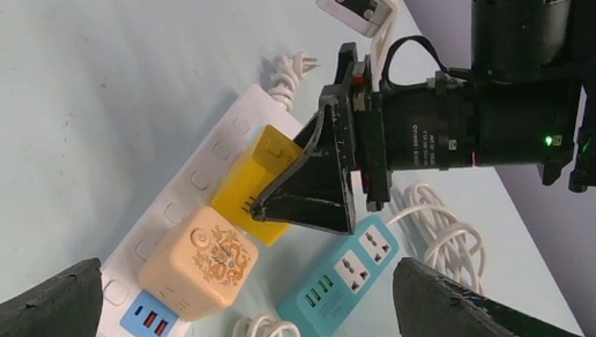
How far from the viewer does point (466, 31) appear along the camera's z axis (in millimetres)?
861

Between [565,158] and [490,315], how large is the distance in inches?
9.99

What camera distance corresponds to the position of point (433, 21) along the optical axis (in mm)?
897

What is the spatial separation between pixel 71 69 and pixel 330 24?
389 millimetres

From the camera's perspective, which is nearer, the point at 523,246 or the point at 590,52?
the point at 590,52

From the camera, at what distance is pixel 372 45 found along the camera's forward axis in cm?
31.4

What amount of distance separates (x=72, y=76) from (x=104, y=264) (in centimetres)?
18.3

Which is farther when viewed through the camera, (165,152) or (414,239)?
(414,239)

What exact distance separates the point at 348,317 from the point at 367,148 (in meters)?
0.23

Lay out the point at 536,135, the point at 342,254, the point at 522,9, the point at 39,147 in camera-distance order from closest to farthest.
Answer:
the point at 522,9 < the point at 536,135 < the point at 39,147 < the point at 342,254

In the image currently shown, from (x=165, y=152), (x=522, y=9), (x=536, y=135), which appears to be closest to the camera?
(x=522, y=9)

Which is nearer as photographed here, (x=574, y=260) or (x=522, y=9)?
(x=522, y=9)

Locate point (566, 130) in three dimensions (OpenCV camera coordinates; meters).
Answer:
(0.157, -0.021, 0.309)

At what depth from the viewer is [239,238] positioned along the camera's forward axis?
1.140 ft

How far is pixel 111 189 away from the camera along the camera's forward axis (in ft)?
1.32

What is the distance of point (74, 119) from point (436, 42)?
2.187 feet

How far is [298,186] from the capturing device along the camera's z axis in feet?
1.13

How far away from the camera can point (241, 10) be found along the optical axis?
611 mm

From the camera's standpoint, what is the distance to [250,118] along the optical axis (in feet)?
1.61

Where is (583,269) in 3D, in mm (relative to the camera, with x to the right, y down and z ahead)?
(427, 154, 775)

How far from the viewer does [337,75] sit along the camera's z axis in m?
0.38

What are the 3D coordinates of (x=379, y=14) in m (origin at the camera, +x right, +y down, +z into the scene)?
(0.046, -0.089, 0.304)

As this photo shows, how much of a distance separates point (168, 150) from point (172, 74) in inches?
3.58
